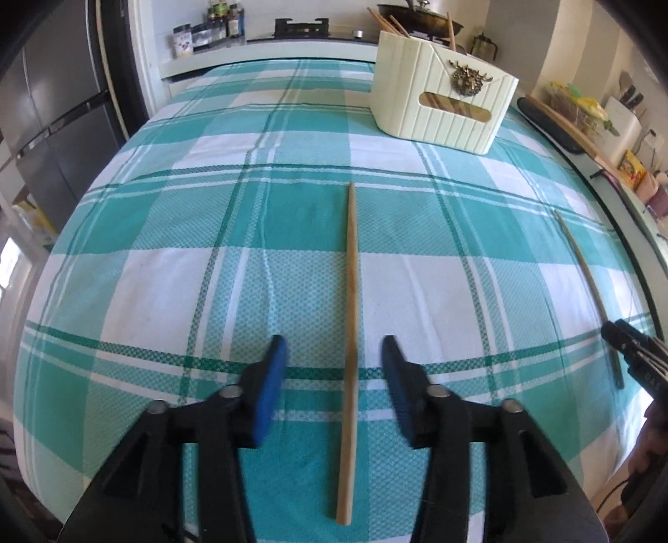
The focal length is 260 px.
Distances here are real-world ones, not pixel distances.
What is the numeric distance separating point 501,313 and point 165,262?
237 millimetres

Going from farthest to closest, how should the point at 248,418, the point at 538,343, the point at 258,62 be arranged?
the point at 258,62, the point at 538,343, the point at 248,418

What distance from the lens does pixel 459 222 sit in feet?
0.64

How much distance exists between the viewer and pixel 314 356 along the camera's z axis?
0.13 meters

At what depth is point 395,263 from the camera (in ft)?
0.55

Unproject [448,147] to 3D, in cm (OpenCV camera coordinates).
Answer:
(14.6, -16.1, 27.0)

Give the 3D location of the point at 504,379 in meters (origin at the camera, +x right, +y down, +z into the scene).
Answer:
(0.108, 0.064, 0.125)

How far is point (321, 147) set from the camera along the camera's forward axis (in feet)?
0.78

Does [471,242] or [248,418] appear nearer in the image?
[248,418]

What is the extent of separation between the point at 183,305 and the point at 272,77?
487 millimetres

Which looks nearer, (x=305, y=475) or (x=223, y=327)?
(x=305, y=475)

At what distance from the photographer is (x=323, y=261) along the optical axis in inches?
6.42

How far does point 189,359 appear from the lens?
122mm

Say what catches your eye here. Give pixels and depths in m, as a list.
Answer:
- cream utensil holder (442, 109): 0.226 m
- tablecloth (166, 250): 0.158 m

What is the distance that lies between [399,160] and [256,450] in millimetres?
266

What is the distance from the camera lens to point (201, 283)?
0.15 metres

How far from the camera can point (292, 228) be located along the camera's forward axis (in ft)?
0.58

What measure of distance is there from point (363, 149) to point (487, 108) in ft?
0.54
